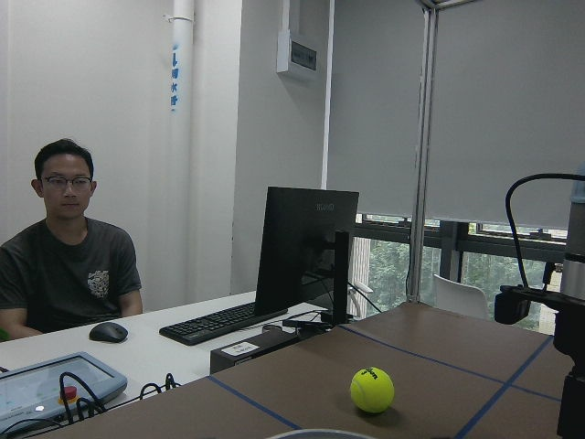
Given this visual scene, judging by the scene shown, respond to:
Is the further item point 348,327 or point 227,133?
point 227,133

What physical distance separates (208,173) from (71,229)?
1100 mm

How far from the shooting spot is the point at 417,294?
1.310 m

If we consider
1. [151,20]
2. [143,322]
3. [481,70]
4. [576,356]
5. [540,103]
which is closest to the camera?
[576,356]

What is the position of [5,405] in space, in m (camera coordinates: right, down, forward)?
(-0.522, 0.335, 0.764)

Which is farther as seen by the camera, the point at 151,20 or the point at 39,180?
the point at 151,20

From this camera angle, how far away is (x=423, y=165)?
1.272 metres

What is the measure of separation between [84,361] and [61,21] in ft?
6.702

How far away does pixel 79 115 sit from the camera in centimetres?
236.9

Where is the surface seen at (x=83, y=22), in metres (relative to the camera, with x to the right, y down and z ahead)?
(-1.155, -1.099, 2.336)

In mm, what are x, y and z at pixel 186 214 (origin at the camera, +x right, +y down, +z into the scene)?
(-649, -42, 2585)

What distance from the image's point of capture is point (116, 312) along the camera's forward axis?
1603 millimetres

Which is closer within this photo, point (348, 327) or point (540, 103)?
point (348, 327)

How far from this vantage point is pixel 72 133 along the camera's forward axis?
234.8 cm

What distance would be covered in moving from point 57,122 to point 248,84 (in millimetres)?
1051

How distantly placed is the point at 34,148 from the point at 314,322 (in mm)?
1834

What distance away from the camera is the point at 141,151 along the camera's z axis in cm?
265.5

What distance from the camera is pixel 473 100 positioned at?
2.277 meters

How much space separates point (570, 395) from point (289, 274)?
72.9 centimetres

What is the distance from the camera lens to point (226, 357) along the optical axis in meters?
0.943

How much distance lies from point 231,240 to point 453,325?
1500 millimetres

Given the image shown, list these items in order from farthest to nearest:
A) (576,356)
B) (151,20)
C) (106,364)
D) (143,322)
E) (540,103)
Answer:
(151,20) → (540,103) → (143,322) → (106,364) → (576,356)

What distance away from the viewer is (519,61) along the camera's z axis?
84.16 inches
